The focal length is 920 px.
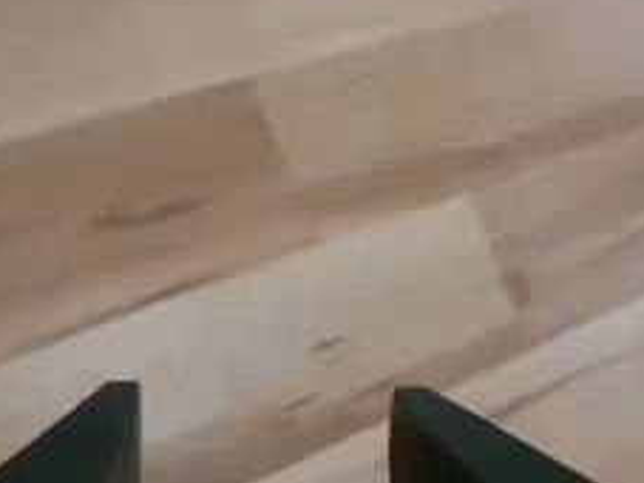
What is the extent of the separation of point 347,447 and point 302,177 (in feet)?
0.217

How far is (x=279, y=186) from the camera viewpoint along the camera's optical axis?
0.226 metres

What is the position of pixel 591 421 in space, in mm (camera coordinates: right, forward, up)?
(71, 261, -49)

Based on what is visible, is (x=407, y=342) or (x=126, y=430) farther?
(x=407, y=342)

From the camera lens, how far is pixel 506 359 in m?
0.251

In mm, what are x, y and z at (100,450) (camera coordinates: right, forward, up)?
(-20, 81, -19)

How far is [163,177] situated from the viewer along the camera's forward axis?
0.210 meters

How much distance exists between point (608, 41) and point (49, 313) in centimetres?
19.5

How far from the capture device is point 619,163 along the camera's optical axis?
11.35 inches

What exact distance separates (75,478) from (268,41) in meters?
0.174

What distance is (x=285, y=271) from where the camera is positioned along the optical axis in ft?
0.727

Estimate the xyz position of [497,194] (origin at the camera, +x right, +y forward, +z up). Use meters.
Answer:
(0.046, 0.261, 0.012)

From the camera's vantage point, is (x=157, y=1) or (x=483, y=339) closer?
(x=157, y=1)

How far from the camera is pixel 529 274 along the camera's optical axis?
26.1 centimetres

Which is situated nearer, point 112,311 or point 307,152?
point 112,311

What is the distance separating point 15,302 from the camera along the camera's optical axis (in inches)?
7.33

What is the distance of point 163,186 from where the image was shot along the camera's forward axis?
0.210 meters

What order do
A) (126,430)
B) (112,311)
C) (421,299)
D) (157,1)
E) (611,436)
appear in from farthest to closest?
1. (611,436)
2. (421,299)
3. (157,1)
4. (112,311)
5. (126,430)

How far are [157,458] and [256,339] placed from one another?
1.45 inches

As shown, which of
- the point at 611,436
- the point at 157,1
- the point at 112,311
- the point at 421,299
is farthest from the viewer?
the point at 611,436

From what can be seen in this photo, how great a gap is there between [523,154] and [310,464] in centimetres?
11.0

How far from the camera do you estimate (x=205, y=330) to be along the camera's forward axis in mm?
208

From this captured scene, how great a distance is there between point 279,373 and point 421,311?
1.75 inches
